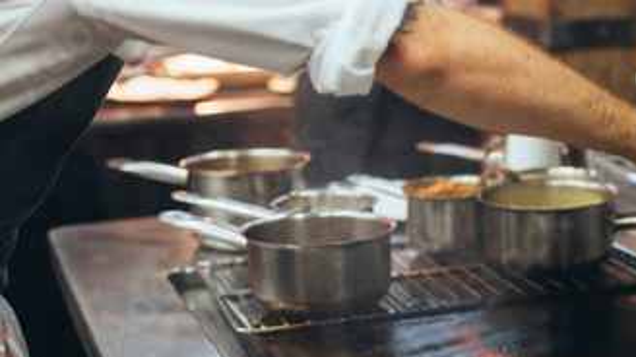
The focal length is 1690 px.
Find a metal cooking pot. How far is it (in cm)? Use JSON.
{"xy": [309, 257], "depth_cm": 196.2}
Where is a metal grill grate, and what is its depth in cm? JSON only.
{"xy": [425, 290], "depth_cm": 214.0}
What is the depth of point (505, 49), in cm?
165.4
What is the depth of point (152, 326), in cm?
208.0
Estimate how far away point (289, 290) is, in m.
1.979
